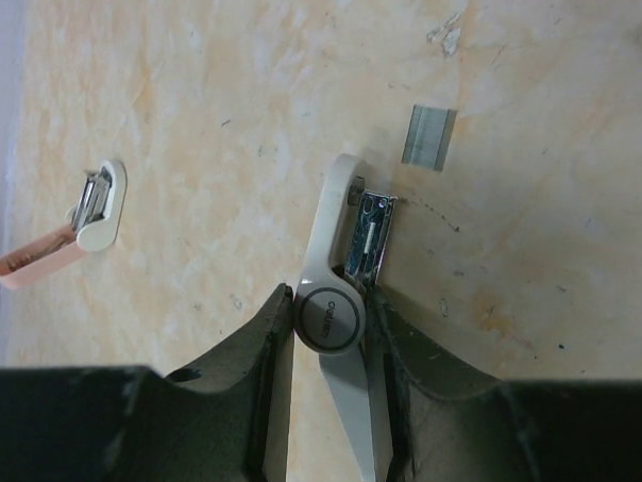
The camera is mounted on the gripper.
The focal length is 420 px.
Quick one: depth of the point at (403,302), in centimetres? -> 15.1 centimetres.
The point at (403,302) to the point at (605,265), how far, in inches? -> 2.5 inches.
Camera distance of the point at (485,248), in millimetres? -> 129 millimetres.
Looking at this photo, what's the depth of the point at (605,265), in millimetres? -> 107 millimetres.
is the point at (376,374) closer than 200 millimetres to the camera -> Yes.
